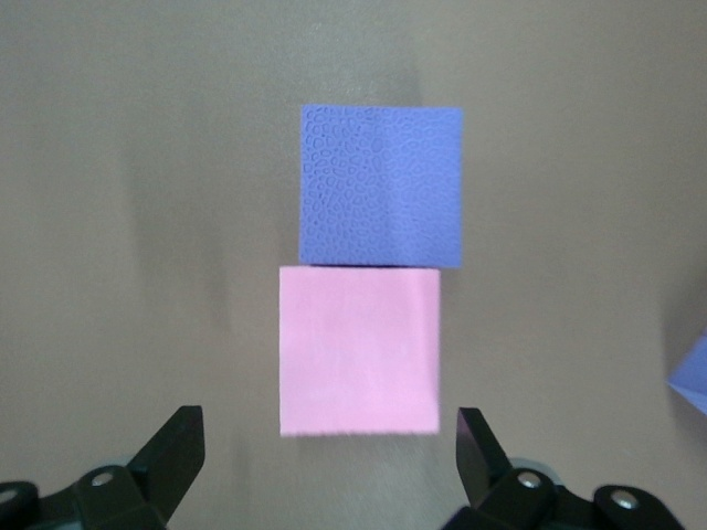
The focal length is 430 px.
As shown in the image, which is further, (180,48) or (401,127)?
(180,48)

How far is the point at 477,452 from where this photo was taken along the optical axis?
0.400 ft

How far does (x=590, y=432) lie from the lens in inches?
8.71

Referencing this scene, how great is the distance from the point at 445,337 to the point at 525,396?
52 mm

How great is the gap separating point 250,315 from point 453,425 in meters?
0.118

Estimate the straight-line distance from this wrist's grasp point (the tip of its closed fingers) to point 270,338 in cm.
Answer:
6.8

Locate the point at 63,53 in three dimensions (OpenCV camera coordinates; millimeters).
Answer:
(-147, -108, 213)

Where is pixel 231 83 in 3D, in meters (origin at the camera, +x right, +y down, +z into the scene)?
(-0.063, -0.094, 0.215)

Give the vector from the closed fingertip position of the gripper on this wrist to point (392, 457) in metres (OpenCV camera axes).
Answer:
(0.029, 0.034, 0.054)

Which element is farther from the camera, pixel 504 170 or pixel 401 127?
pixel 504 170

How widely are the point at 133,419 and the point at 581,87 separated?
0.938ft

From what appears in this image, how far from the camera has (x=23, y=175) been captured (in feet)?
0.697

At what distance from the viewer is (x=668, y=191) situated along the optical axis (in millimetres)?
222

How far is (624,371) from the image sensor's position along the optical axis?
0.221 m

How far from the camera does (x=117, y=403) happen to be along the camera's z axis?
0.704 ft

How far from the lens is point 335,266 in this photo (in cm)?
16.0

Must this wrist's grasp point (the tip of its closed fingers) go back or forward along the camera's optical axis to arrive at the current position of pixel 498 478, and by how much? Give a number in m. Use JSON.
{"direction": "back", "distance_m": 0.054}

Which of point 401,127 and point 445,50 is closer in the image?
point 401,127

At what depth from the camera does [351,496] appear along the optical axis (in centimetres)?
21.8

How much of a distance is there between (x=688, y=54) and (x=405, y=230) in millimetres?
193

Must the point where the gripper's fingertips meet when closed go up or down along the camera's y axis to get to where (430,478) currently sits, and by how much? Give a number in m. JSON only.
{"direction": "down", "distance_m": 0.045}

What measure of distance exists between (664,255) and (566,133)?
82 mm

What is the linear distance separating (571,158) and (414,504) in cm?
19.6

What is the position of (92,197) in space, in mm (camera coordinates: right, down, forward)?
(-133, -37, 214)

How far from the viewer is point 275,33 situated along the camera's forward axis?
0.708ft
